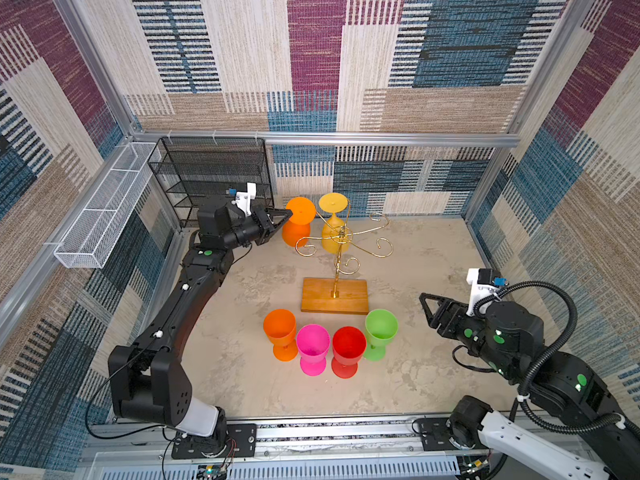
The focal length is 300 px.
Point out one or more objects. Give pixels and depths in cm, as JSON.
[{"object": "red plastic wine glass", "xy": [349, 343], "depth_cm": 78.0}, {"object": "pink plastic wine glass", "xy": [313, 340], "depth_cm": 81.7}, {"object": "white wire mesh basket", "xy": [89, 243], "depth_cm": 71.3}]
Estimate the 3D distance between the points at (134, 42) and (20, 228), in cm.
52.8
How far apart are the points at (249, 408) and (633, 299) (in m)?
0.907
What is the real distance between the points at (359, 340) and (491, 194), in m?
0.785
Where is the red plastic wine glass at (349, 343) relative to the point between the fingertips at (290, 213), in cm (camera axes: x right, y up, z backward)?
14.9, -33.0, -3.1
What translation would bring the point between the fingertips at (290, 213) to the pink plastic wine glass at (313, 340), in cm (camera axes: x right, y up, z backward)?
5.8, -33.5, -6.8
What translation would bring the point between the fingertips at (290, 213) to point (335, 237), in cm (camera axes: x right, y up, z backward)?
11.0, -5.9, -0.4
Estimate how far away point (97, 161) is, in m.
0.814
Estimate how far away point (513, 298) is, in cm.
101.9
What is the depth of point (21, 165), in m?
0.597
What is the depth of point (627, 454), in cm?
40.5
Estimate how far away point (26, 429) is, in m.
0.598
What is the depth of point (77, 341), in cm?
73.5
